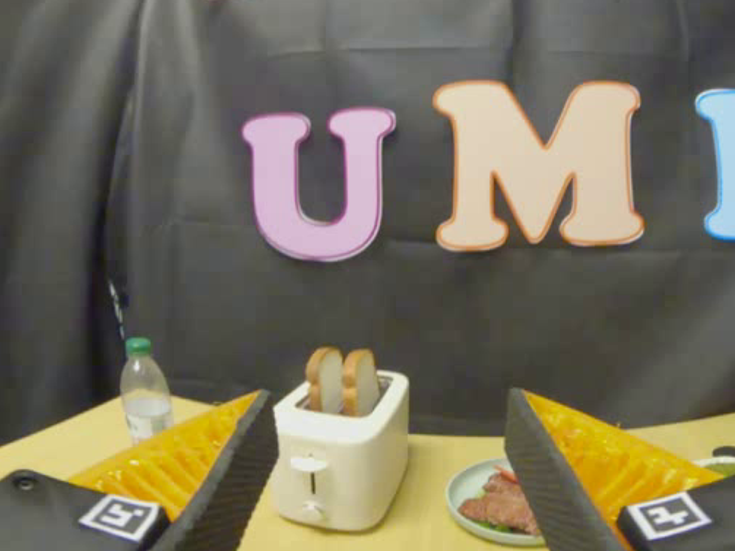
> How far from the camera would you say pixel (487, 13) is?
63.9 centimeters
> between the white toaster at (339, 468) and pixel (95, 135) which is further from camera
pixel (95, 135)
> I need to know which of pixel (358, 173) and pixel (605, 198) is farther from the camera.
pixel (358, 173)
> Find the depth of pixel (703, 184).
59.6 centimeters
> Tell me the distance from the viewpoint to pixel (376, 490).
45.8 centimeters
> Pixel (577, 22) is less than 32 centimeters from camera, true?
no
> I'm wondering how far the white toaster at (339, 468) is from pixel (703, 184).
67.7 centimeters
